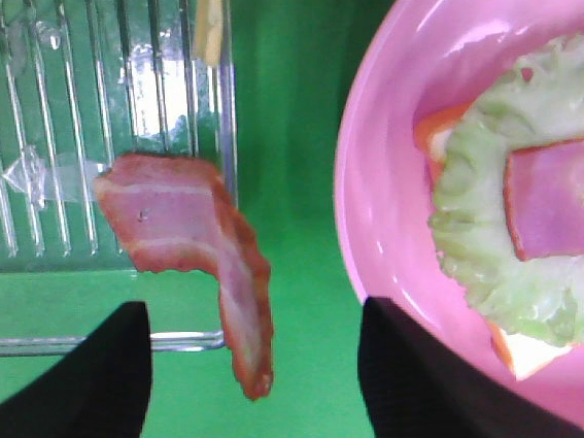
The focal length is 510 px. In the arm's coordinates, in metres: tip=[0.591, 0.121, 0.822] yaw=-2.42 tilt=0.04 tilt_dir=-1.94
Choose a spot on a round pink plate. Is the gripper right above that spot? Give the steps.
Round pink plate: at (452, 33)
Spot straight below the gripper: (251, 332)
Offset right in the picture ≈ 0.072 m
Offset up in the picture ≈ 0.067 m
Picture right, in the arm's axes = (cos(yaw), sin(yaw)) = (cos(-2.42), sin(-2.42)) = (-0.751, -0.661)
Picture up, in the arm's axes = (-sin(yaw), cos(yaw)) = (0.661, -0.751)
Move = offset right · picture right + offset up · picture up = 0.072 · (-0.751, -0.661) + 0.067 · (0.661, -0.751) = (-0.010, -0.098) m
Target = tip + move = (0.591, 0.121) + (-0.010, -0.098) = (0.581, 0.023) m
Length of the move = √((-0.010)² + (-0.098)²) = 0.099 m
Lined up (within 0.02 m)? 0.099 ≥ 0.02, so no
